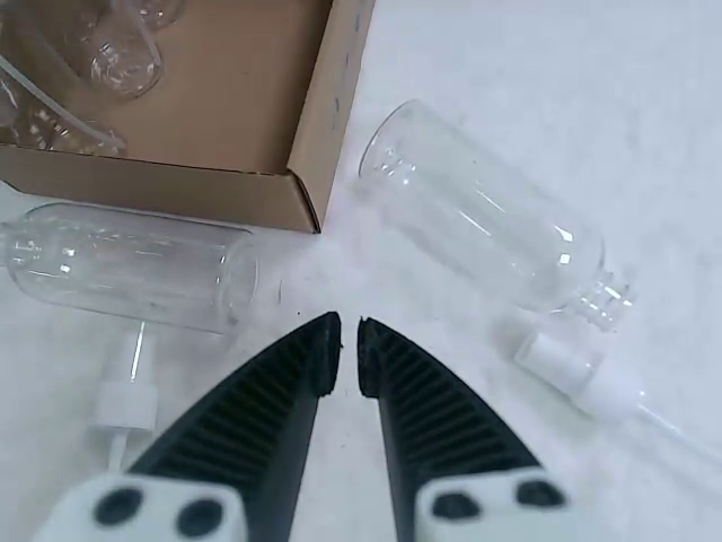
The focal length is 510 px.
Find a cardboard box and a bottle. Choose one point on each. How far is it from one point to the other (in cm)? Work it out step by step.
Cardboard box: at (234, 138), depth ≈ 24.4 cm
Bottle: at (459, 202), depth ≈ 22.4 cm
Offset in the image plane ≈ 11.0 cm
Depth offset = 24.4 - 22.4 = 2.0 cm
Total distance = √(offset in the image plane² + depth offset²) = √(11.0² + 2.0²) = 11.2 cm
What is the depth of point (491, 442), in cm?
9.1
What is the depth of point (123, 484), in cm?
7.6
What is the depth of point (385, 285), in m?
0.21
